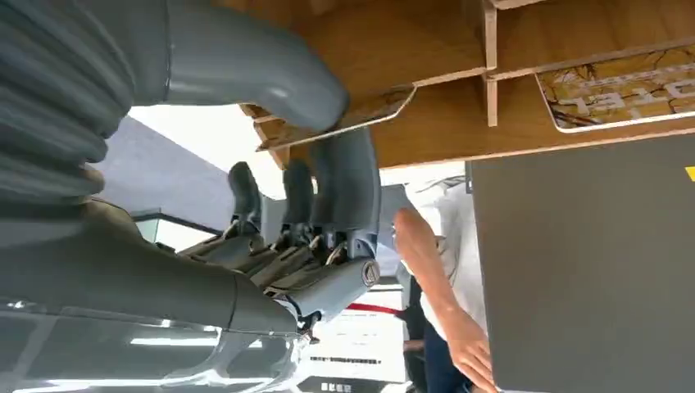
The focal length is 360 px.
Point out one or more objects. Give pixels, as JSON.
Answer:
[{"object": "card", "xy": [345, 121]}]

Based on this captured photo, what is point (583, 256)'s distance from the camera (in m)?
0.23

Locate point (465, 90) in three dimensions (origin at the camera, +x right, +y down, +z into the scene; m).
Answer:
(0.054, -0.050, 0.161)

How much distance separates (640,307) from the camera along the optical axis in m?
0.21

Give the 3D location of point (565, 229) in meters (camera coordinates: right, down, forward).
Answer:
(0.151, 0.021, 0.243)

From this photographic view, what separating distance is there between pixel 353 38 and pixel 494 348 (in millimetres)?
197

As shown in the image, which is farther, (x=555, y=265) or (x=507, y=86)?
(x=555, y=265)

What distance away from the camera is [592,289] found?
0.22 metres

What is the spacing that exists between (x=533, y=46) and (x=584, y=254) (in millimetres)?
167

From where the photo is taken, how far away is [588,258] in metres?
0.23

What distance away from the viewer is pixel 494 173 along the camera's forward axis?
281 mm

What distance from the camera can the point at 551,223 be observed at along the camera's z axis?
0.25 m

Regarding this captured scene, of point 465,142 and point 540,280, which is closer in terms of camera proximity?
point 465,142

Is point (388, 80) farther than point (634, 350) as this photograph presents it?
No

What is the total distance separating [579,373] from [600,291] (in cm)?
5.2

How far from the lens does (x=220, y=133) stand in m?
0.41

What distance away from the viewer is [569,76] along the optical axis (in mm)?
120

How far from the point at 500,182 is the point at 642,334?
128 mm
